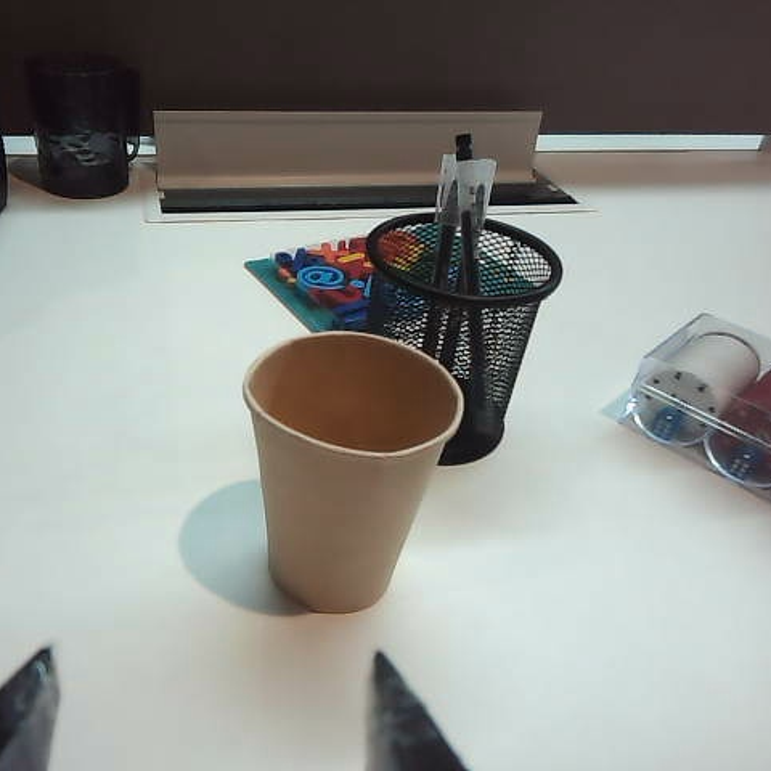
(1) What should the robot do to move the beige paper cup at (355, 413) to where the black mug at (84, 95) is? Give the distances along the camera's left/right, up/down and forward/back. Use inches. No need to be exact. Use signs: + is right and up and forward. Answer in JSON.
Solution: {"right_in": -7, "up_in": 9, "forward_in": 11}
(2) In the robot's view, is the black mug at (84, 95) narrower than 7.5 inches? Answer in JSON.
Solution: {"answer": true}
(3) Can you confirm whether the beige paper cup at (355, 413) is wider than 1 inch? Answer in JSON.
Solution: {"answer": true}
